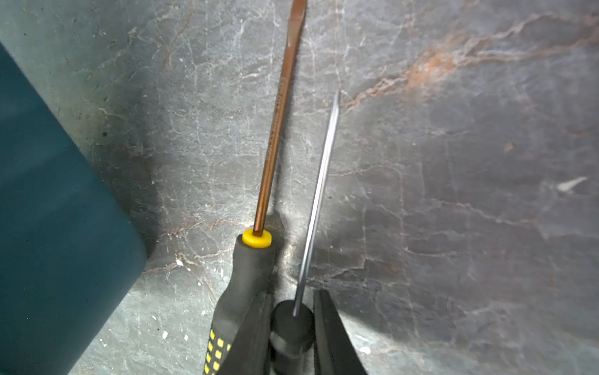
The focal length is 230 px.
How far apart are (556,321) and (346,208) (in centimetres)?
7.7

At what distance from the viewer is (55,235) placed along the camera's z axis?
8.3cm

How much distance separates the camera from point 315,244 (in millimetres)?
107

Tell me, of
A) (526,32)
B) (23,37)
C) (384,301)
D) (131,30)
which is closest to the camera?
(526,32)

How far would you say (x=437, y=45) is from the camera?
0.080m

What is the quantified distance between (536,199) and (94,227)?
0.565ft

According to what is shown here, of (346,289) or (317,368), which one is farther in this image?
(346,289)

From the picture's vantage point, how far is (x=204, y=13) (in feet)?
0.349

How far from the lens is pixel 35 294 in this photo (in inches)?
3.04

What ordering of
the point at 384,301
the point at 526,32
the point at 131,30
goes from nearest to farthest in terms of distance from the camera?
the point at 526,32 → the point at 384,301 → the point at 131,30

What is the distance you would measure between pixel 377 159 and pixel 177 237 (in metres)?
0.119

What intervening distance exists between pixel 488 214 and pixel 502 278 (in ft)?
0.073

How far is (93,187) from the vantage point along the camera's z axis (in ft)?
0.329

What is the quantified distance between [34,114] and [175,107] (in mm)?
54

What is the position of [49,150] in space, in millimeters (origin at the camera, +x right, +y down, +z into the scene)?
(-95, -13, 82)

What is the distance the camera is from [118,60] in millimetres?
129

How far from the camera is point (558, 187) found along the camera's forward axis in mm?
77

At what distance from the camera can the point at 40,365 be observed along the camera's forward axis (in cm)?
8.0

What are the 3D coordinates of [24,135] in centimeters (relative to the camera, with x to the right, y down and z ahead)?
(-9.5, -1.7, 7.4)

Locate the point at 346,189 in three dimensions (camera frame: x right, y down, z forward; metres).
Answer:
(0.020, 0.000, 0.098)

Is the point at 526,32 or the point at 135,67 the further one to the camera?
the point at 135,67

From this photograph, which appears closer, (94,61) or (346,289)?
(346,289)
